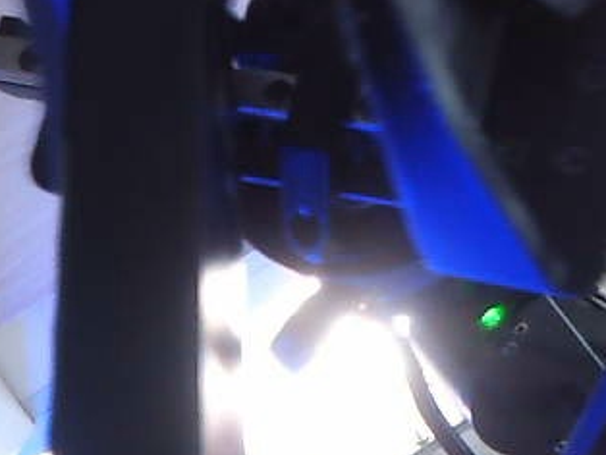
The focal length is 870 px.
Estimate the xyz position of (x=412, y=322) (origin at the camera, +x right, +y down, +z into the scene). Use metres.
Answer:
(0.034, 0.030, 0.279)

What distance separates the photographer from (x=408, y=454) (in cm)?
296.6

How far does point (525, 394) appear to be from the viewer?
27.5 centimetres

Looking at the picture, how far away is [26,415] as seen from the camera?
0.700 metres

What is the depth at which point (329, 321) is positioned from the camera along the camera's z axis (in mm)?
244

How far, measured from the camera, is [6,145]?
59.2 cm

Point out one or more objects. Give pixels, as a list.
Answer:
- drive (132,259)

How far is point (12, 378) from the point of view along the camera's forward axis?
0.702m

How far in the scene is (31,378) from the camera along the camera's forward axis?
707 mm

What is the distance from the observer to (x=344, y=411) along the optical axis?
2952mm

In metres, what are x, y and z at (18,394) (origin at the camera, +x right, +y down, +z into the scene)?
(-0.233, 0.137, 0.703)
